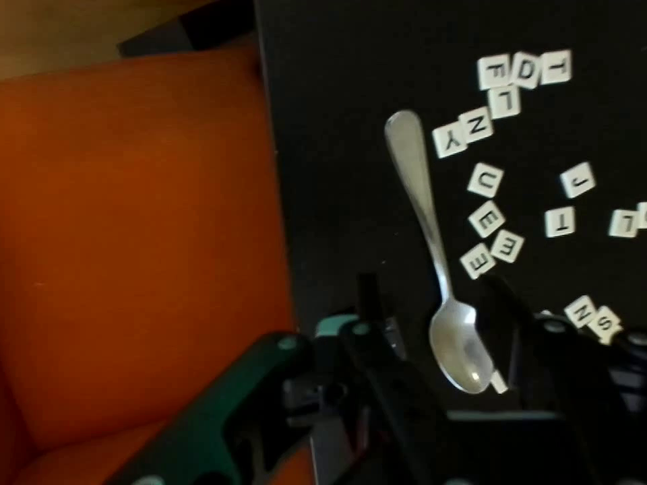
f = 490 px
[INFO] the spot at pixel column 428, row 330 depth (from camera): 34.2 cm
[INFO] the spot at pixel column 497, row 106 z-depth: 31.6 cm
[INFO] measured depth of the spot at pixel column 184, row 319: 74.4 cm
